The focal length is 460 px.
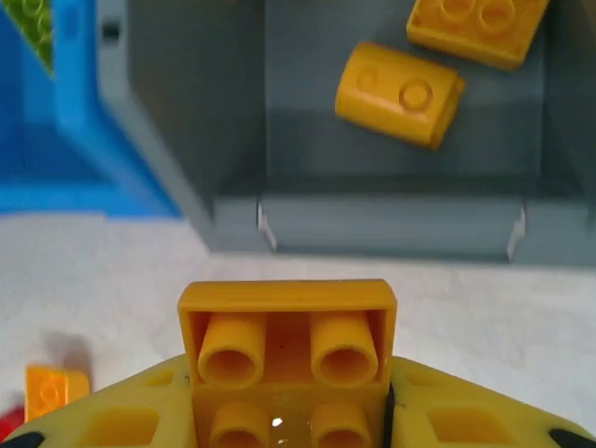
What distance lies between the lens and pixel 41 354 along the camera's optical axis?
0.293 metres

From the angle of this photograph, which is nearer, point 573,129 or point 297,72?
point 573,129

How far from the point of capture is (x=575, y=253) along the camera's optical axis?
0.516 feet

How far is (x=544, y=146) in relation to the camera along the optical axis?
19.8cm

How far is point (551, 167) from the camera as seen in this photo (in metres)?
0.190

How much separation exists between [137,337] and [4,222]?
119 mm

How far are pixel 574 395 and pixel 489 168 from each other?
10.9 centimetres

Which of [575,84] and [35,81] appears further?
[35,81]

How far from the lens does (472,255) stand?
0.568 feet

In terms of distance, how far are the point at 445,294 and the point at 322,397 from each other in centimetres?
16.4

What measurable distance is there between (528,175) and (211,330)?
0.584 ft

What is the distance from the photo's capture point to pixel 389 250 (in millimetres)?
180

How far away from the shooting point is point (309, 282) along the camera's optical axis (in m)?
0.073

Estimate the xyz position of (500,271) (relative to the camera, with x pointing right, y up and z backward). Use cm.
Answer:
(9.3, -2.2, -21.3)

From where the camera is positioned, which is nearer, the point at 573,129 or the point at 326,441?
the point at 326,441

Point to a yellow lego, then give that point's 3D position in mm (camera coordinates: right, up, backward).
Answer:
(286,358), at (-2, -22, -74)

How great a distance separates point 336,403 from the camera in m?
0.071

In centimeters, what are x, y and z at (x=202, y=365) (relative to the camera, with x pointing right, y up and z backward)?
(-1.4, -2.1, -6.7)
